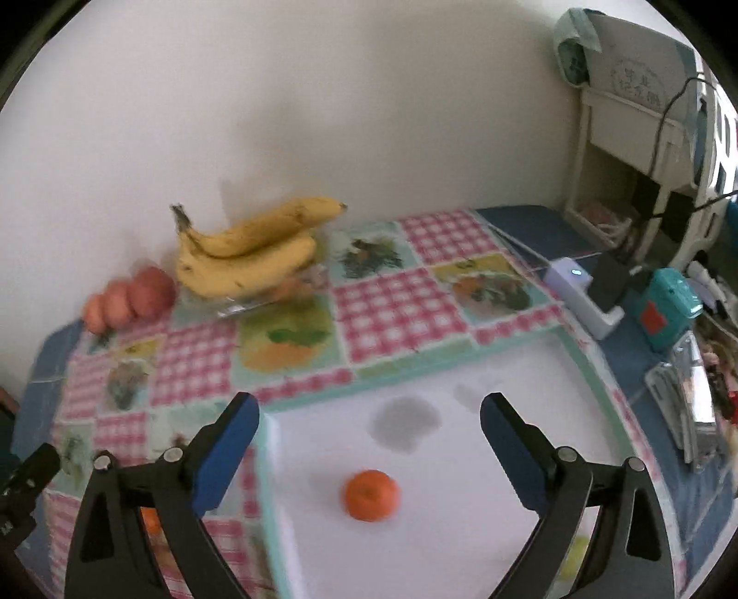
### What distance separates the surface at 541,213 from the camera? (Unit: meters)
Maybe 0.434m.

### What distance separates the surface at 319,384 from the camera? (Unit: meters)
Maybe 0.247m.

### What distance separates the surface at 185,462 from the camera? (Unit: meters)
Maybe 0.061m.

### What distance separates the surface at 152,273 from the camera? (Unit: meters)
Maybe 0.328m.

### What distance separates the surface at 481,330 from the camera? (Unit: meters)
Maybe 0.265m.

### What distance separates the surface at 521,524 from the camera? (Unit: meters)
Maybe 0.147m.

